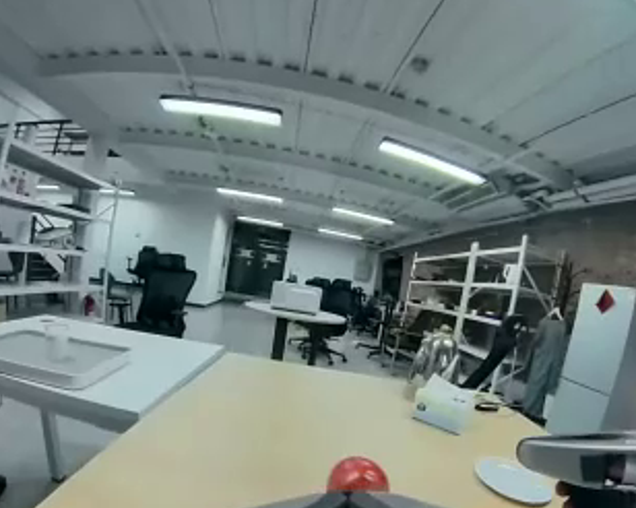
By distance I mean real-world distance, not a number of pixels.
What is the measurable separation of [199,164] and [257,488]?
5.719 m

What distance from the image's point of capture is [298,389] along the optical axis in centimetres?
76.9

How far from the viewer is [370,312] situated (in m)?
5.308

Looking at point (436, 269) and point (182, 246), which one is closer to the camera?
point (436, 269)

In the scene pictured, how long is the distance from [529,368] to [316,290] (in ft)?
7.810

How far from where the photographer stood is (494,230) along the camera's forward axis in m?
4.444

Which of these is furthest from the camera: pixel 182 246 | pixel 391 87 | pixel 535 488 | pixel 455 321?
pixel 182 246

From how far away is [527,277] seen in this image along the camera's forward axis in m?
3.095

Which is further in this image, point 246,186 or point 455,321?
point 246,186

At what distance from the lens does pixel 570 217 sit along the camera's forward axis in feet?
10.165

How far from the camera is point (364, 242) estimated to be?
5958 mm

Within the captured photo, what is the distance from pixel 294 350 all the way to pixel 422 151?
3094 mm

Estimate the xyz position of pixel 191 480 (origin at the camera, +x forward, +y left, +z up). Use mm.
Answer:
(330, 180, -291)

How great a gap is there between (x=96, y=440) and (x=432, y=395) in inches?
72.09

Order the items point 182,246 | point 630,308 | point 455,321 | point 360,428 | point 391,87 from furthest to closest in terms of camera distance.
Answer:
point 182,246 → point 455,321 → point 391,87 → point 630,308 → point 360,428

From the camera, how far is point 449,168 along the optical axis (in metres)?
3.148

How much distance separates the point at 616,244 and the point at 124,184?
7.324m

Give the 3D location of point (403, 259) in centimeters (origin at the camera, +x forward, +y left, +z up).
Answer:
(518.3, -142.8, -5.4)

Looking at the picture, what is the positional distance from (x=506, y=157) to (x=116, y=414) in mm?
3604

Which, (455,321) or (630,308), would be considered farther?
(455,321)

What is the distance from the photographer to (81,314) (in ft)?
12.111

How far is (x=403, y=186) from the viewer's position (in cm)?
481.2

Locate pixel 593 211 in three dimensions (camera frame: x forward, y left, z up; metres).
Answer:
(2.788, -2.944, 0.649)
